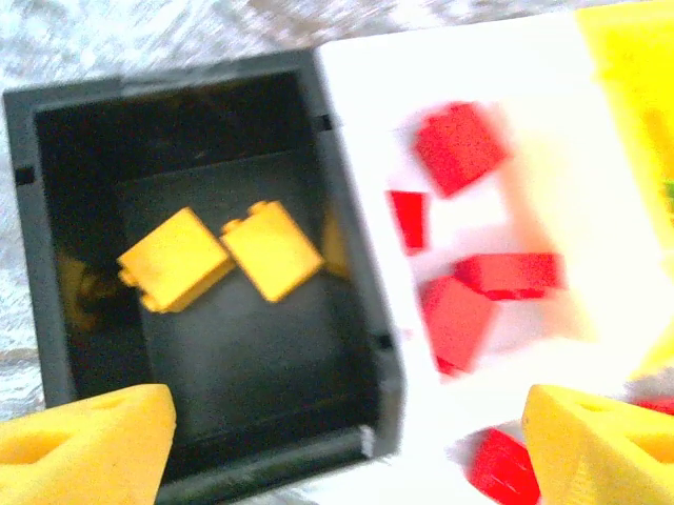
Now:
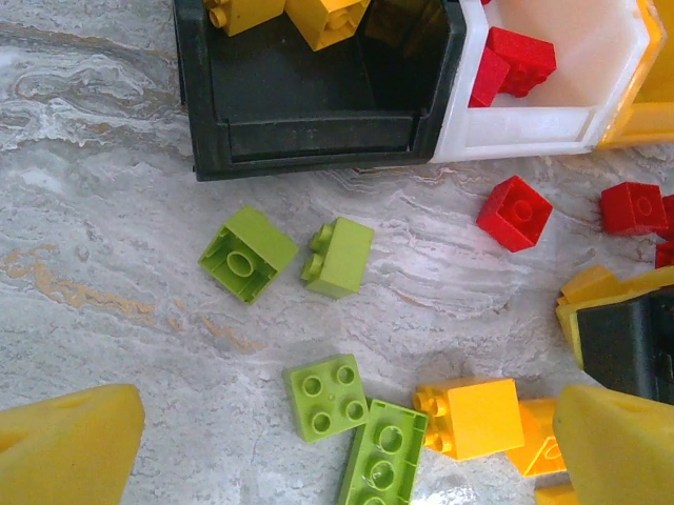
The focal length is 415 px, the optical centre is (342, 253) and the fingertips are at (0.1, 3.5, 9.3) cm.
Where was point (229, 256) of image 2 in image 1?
out of view
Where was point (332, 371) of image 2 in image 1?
out of view
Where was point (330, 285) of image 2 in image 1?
out of view
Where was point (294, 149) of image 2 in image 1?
[230, 487]
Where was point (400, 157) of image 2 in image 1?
[360, 461]
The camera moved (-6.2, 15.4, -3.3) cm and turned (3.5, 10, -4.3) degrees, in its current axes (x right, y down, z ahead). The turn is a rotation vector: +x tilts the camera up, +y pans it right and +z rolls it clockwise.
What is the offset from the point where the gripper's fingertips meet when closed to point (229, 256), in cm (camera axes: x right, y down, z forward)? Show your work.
Match in image 1: out of view, so can't triangulate
Depth by eye ≈ 18.3 cm
Right of the camera = (x − centre x) × depth ÷ focal length = (229 − 342) × 18.3 ÷ 415 = -5.0 cm
Down from the camera = (y − centre y) × depth ÷ focal length = (256 − 253) × 18.3 ÷ 415 = 0.1 cm
From the fingertips = (right, down, depth) − fingertips = (-5.0, 0.1, 18.3) − (0.1, 3.5, 9.3) = (-5.1, -3.4, 9.0) cm
Would the fingertips close on that exact spot? no
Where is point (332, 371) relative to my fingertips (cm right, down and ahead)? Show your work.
Match in image 1: out of view, so can't triangulate
Depth by eye ≈ 18.8 cm
Right of the camera = (x − centre x) × depth ÷ focal length = (332 − 342) × 18.8 ÷ 415 = -0.5 cm
Down from the camera = (y − centre y) × depth ÷ focal length = (371 − 253) × 18.8 ÷ 415 = 5.3 cm
From the fingertips = (right, down, depth) − fingertips = (-0.5, 5.3, 18.8) − (0.1, 3.5, 9.3) = (-0.6, 1.8, 9.5) cm
Would the fingertips close on that exact spot? no
